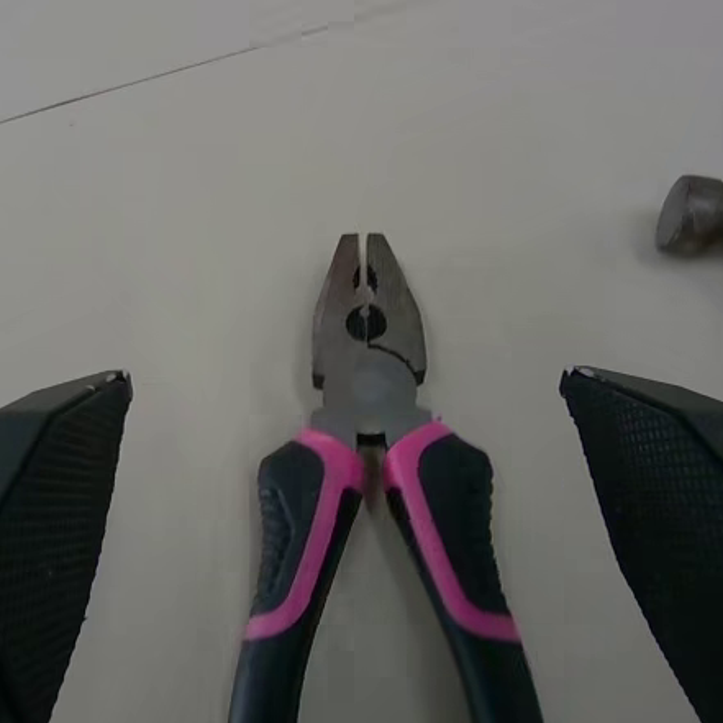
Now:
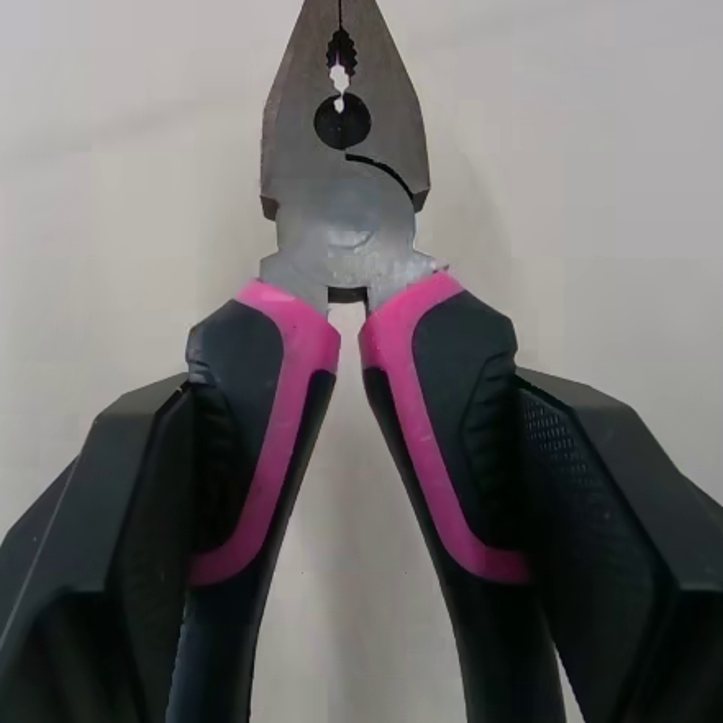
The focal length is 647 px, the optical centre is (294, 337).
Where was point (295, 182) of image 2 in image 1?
moved
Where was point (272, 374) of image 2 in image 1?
moved
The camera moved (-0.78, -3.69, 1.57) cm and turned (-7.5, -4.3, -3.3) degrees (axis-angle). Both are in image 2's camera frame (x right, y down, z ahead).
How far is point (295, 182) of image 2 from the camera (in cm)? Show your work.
In image 1: it moved, so can't triangulate
Depth by eye ≈ 10.3 cm
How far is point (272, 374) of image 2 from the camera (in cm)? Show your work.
In image 1: it moved, so can't triangulate
Depth by eye ≈ 8.3 cm
